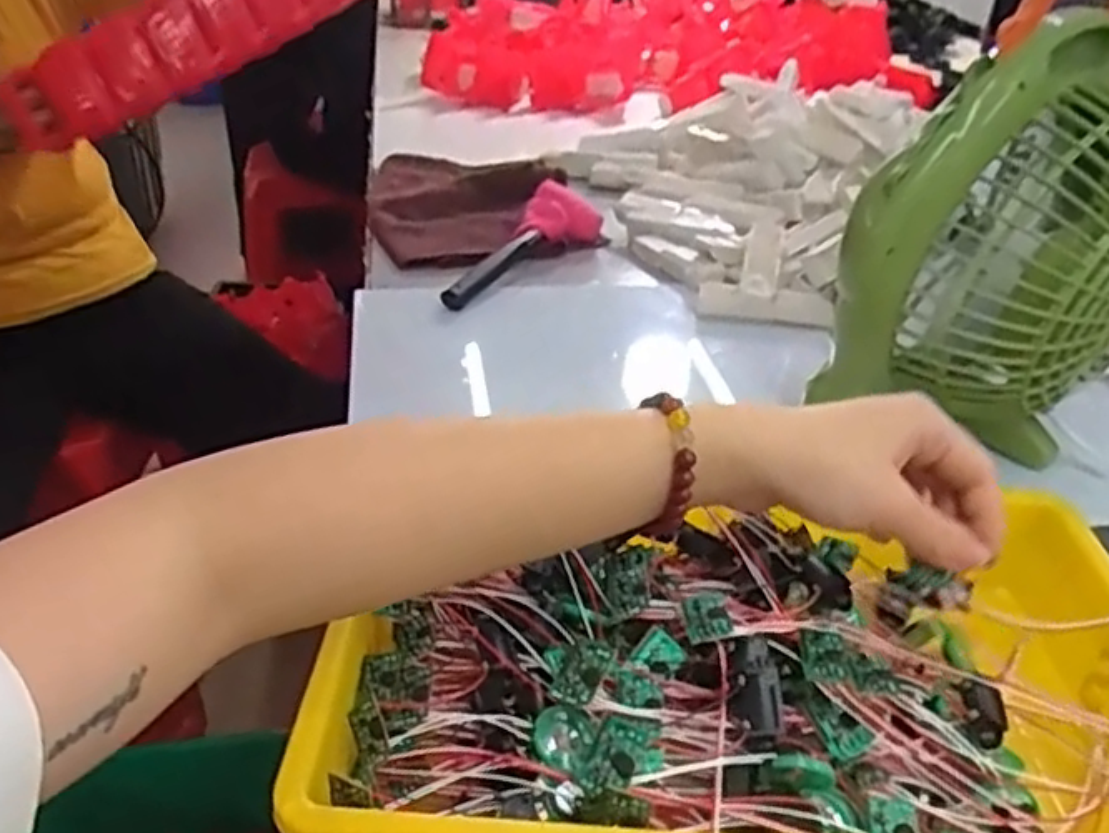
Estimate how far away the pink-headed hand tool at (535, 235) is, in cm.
92.3
